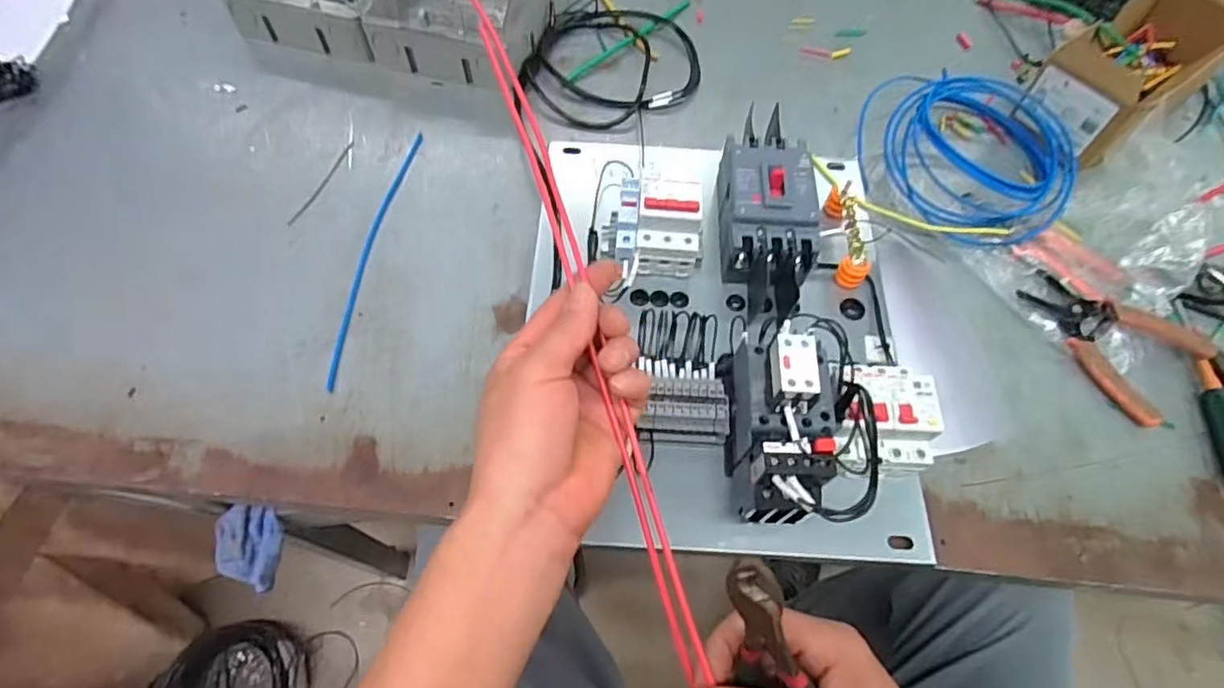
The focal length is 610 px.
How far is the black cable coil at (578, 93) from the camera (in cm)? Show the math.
Endpoints: (517, 71), (700, 71)
True size ≈ 21.1 cm
Size in the image = 700 - 517 = 183 px
Distance from the camera = focal length × true size / size in the image = 610 × 21.1 / 183 = 70.3 cm
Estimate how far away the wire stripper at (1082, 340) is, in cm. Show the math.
Endpoints: (1019, 298), (1158, 411)
True size ≈ 16.1 cm
Size in the image = √((1158 - 1019)² + (411 - 298)²) = 179 px
Distance from the camera = focal length × true size / size in the image = 610 × 16.1 / 179 = 54.9 cm
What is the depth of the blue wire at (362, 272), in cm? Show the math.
Endpoints: (418, 132), (327, 389)
True size ≈ 26.1 cm
Size in the image = √((418 - 327)² + (389 - 132)²) = 273 px
Distance from the camera = focal length × true size / size in the image = 610 × 26.1 / 273 = 58.3 cm
